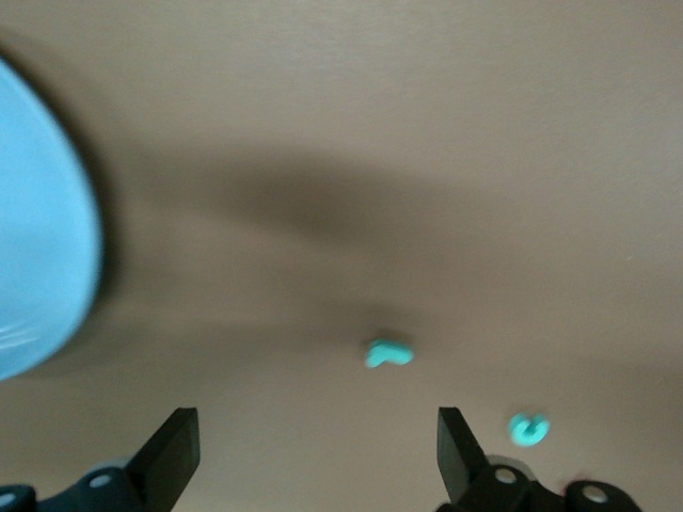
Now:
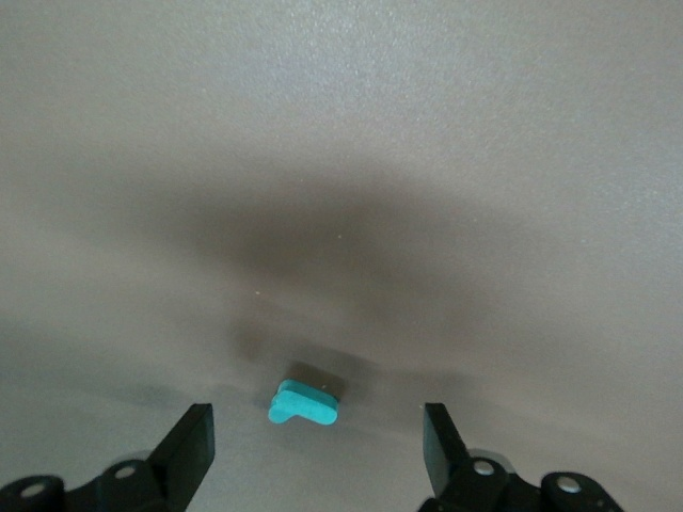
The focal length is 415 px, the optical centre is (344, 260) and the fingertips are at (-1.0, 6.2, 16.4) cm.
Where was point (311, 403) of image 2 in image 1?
[394, 351]
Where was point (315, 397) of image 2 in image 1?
[397, 346]
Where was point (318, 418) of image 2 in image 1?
[400, 360]
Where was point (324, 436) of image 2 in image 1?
[404, 372]
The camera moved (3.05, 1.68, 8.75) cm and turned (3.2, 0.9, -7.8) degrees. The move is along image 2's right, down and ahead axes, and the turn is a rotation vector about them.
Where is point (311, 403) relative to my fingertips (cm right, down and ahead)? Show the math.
Match in image 1: (394, 351)
Lens distortion: small
Corrected for the turn = (394, 351) rotated by (-3.2, -0.9, 7.8) degrees = (374, 381)
Parallax in x = 374 - 311 = 63 px
Pixels from centre = 374 - 344 = 30 px
Depth = (focal length * move right - pixels from centre * move ahead) / parallax = (415 * 3.05 - 30 * 8.75) / 63 = (1265.75 - 262.5) / 63 = 1003.25 / 63 = 15.9 cm
Right of the camera = (x - centre x) * depth / focal length = (311 - 344) * 15.9 / 415 = -1.3 cm
Down from the camera = (y - centre y) * depth / focal length = (403 - 260) * 15.9 / 415 = 5.5 cm
Offset = (right, down, depth) - fingertips = (-1.3, 5.5, 15.9) - (-1.0, 6.2, 16.4) = (-0.3, -0.7, -0.5) cm
Would closing now pinch that exact spot? yes
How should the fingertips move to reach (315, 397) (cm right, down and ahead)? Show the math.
Match in image 1: (397, 346)
Lens distortion: small
Corrected for the turn = (397, 346) rotated by (-3.2, -0.9, 7.8) degrees = (377, 376)
Parallax in x = 377 - 315 = 62 px
Pixels from centre = 377 - 344 = 33 px
Depth = (focal length * move right - pixels from centre * move ahead) / parallax = (415 * 3.05 - 33 * 8.75) / 62 = (1265.75 - 288.75) / 62 = 977 / 62 = 15.8 cm
Right of the camera = (x - centre x) * depth / focal length = (315 - 344) * 15.8 / 415 = -1.1 cm
Down from the camera = (y - centre y) * depth / focal length = (397 - 260) * 15.8 / 415 = 5.2 cm
Offset = (right, down, depth) - fingertips = (-1.1, 5.2, 15.8) - (-1.0, 6.2, 16.4) = (-0.1, -1.0, -0.6) cm
Would closing now pinch that exact spot? maybe
